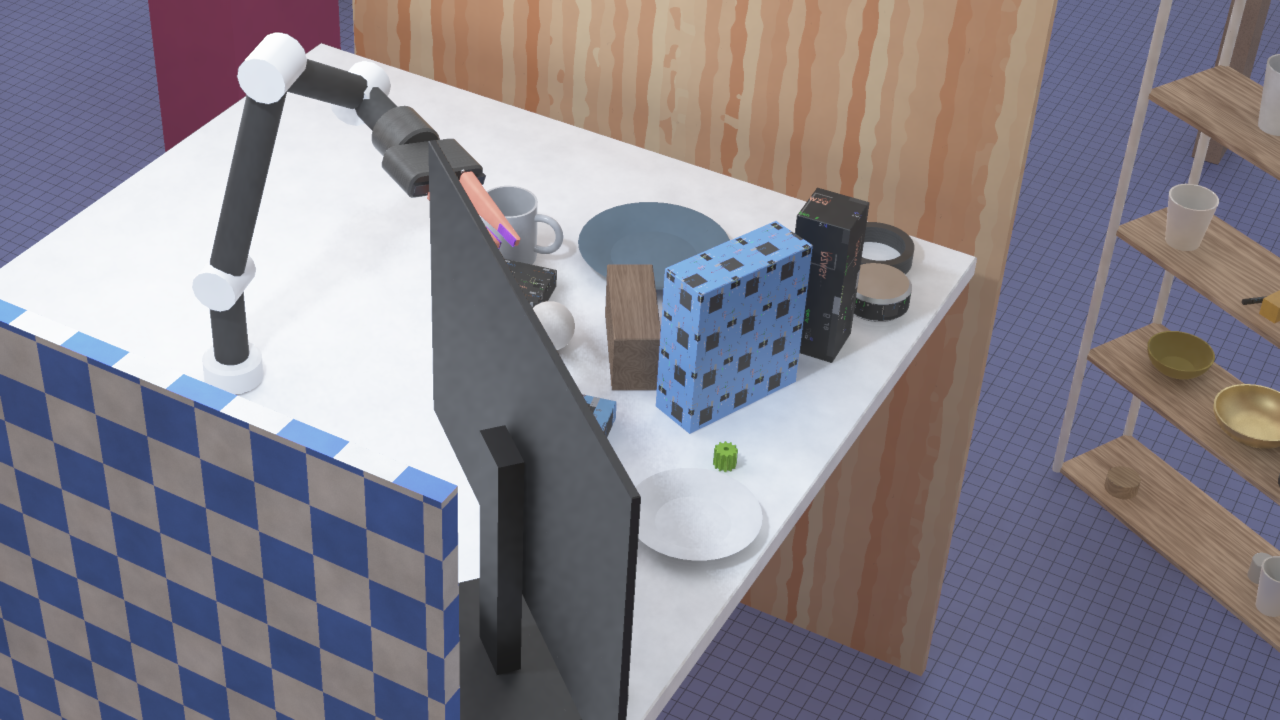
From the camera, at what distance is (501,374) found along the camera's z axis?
1.823 m

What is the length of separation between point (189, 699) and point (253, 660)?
0.110 meters

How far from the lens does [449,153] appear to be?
2169mm

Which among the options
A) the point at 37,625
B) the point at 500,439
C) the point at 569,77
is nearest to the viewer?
the point at 37,625

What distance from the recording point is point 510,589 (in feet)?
6.207

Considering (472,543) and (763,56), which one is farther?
(763,56)

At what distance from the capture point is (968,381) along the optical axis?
2.830 meters

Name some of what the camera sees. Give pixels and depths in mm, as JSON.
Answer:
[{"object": "plate", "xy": [697, 514], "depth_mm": 2165}, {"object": "monitor", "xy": [528, 490], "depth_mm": 1811}]

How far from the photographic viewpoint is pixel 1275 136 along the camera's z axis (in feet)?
9.968

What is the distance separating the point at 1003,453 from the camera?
3.641m

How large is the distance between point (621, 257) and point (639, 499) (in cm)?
104.2

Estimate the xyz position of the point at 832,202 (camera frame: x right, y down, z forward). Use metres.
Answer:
(0.224, -0.183, 2.320)

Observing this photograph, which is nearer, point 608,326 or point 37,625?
point 37,625

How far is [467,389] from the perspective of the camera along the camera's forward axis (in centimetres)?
195.9

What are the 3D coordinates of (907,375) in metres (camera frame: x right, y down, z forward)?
(0.386, 0.022, 2.877)

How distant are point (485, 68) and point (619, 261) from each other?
21.86 inches

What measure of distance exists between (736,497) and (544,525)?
0.440 metres

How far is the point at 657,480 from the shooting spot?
7.181ft
